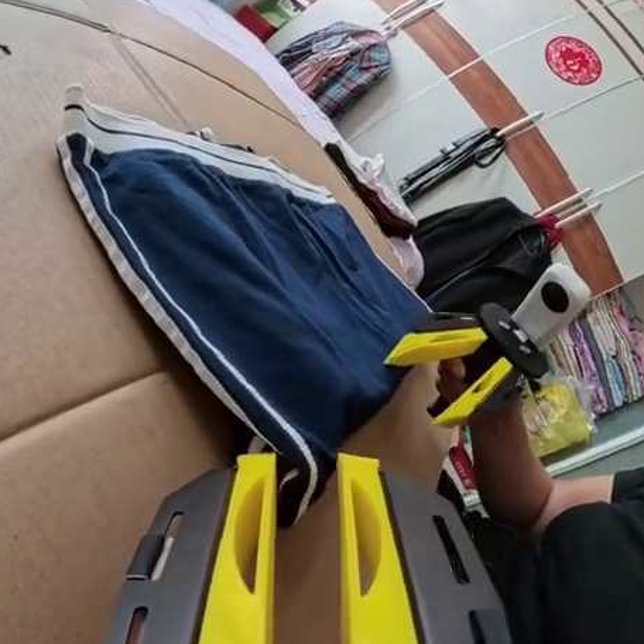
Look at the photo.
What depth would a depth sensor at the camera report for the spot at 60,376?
18.1 cm
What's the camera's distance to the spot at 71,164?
26.5 cm
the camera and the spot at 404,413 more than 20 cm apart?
yes
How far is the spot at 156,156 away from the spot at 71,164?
7.1 cm
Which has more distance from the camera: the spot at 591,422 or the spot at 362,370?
the spot at 591,422
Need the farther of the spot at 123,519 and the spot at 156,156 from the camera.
the spot at 156,156
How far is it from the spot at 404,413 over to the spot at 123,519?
42.1 cm
